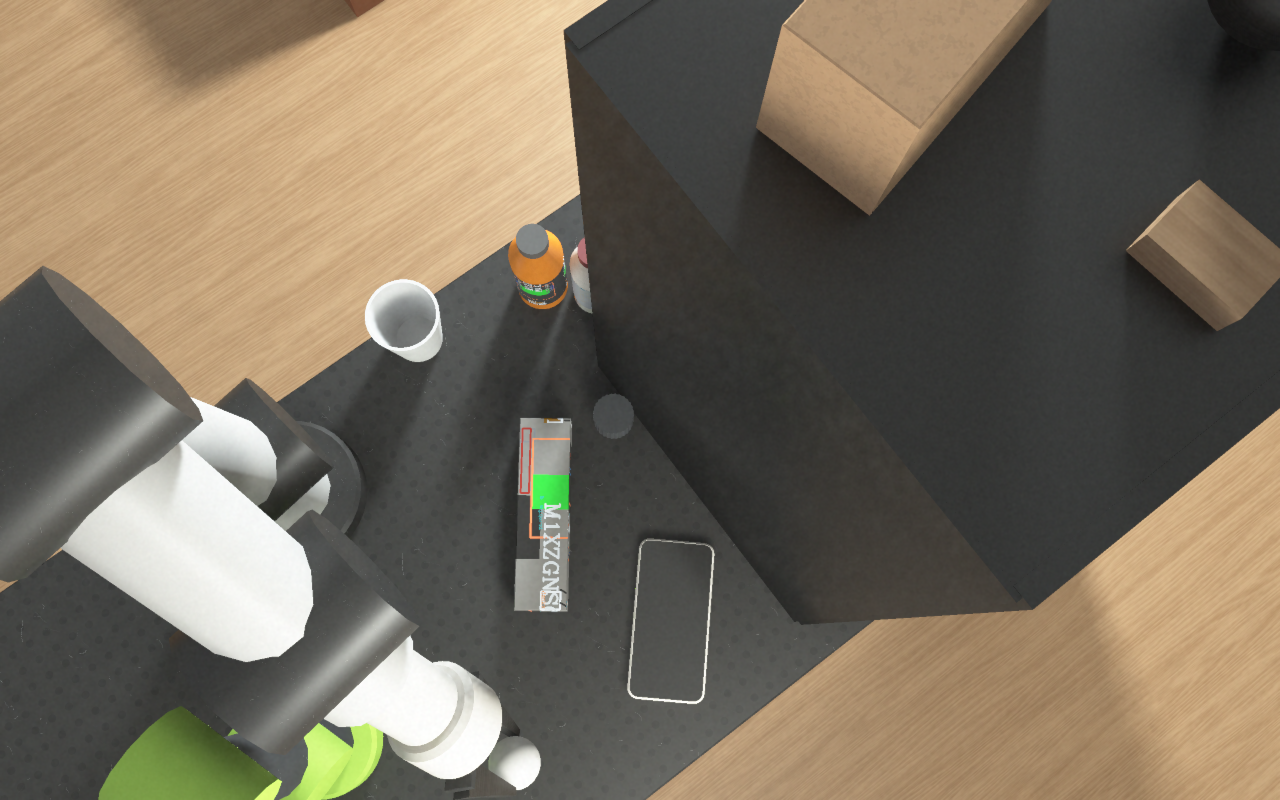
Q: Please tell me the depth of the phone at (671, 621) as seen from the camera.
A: Around 109.1 centimetres.
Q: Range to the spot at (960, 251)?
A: Around 50.7 centimetres.
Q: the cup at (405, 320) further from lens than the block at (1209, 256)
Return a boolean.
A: True
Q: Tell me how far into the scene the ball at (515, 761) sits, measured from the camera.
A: Around 90.4 centimetres.
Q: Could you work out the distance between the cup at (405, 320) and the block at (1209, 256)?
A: Around 82.8 centimetres.
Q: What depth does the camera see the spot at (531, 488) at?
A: Around 108.7 centimetres.
